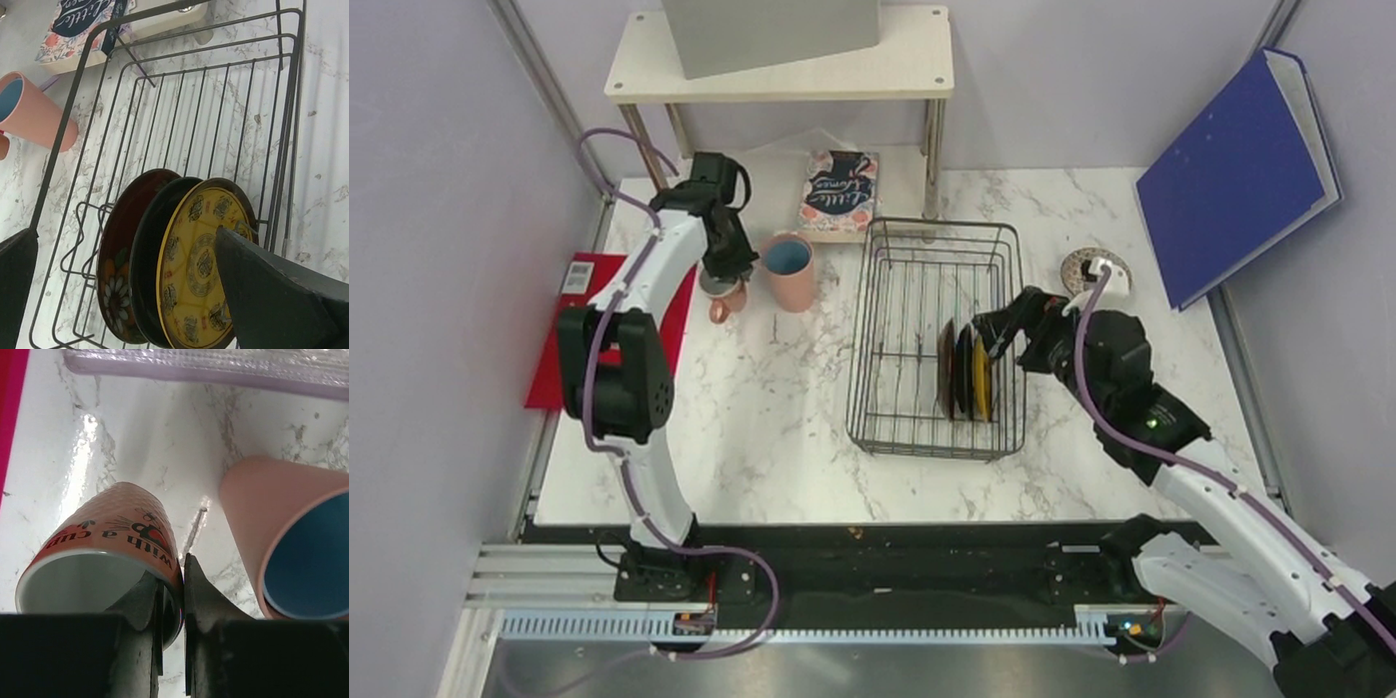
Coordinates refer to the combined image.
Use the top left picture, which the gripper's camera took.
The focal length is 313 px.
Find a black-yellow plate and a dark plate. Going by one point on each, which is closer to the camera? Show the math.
Black-yellow plate: pixel (203, 264), depth: about 27.1 cm
Dark plate: pixel (147, 240), depth: about 23.4 cm
Depths: 23.4 < 27.1
Closer: dark plate
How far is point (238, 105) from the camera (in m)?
0.382
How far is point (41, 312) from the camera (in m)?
0.454
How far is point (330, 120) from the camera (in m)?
0.321
